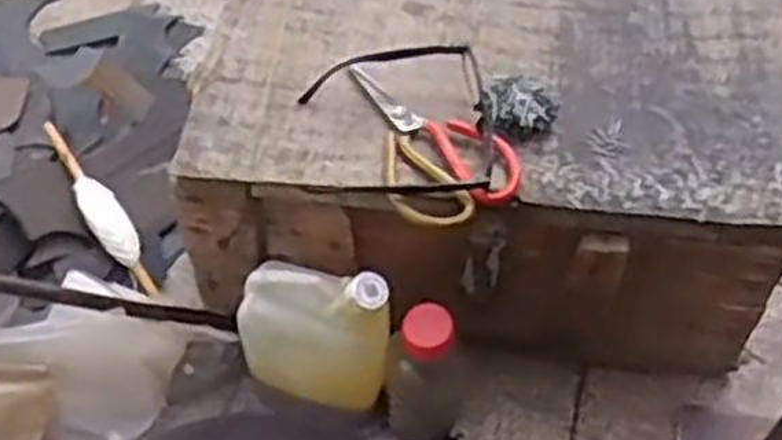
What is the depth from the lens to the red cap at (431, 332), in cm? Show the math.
Edges: (427, 302), (427, 363)
Real size across the view ≈ 4.7 cm
Apparent size = 363 − 302 = 61 px
Focal length ≈ 980 px
Distance = focal length × real size / apparent size = 980 × 4.7 / 61 = 75.5 cm
